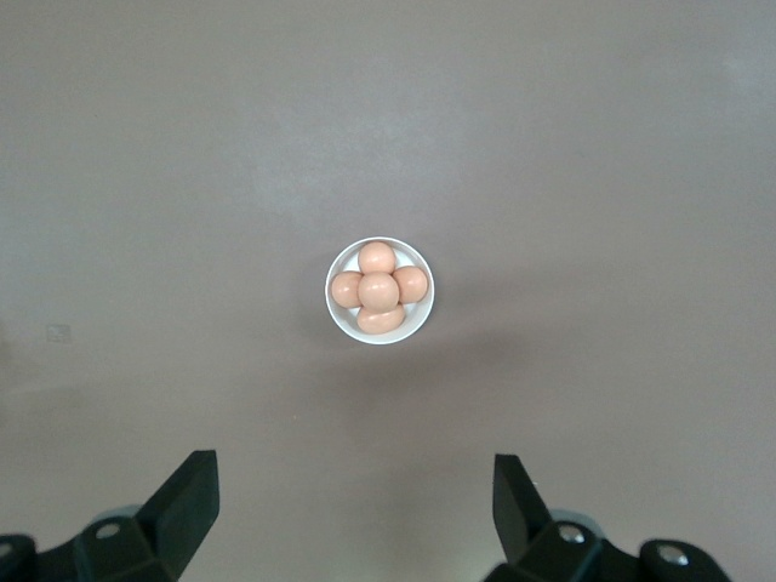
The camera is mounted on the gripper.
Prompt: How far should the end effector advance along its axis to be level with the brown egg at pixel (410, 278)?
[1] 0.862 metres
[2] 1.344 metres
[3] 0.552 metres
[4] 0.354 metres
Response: 4

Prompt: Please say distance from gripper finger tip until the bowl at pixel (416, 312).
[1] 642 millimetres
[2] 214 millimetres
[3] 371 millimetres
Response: 3

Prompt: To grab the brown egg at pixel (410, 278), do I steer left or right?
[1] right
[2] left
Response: 1

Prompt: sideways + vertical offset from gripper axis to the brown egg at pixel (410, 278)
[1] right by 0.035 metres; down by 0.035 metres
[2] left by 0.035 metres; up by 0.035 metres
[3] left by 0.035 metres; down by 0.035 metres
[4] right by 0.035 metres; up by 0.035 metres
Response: 4

